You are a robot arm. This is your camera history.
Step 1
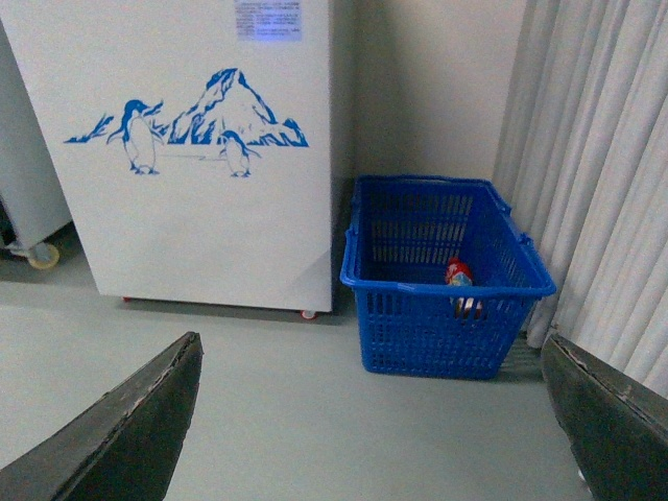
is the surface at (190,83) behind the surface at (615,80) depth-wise Yes
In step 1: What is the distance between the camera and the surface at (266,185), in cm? It's 75.0 cm away.
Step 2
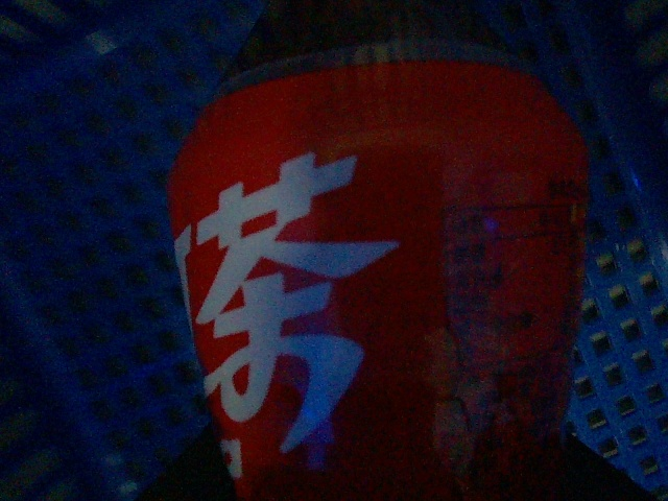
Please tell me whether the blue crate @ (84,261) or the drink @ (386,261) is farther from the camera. The blue crate, I'd say.
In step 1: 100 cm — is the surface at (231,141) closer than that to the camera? Yes
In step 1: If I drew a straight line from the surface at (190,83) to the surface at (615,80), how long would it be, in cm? Around 63.3 cm, point to point.
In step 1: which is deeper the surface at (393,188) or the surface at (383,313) My answer is the surface at (393,188).
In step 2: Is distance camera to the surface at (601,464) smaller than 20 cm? Yes
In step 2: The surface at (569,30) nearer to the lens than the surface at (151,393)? Yes
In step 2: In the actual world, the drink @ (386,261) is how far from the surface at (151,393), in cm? About 14.9 cm, straight-line.
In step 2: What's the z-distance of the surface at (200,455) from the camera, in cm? Roughly 6.3 cm from the viewpoint.
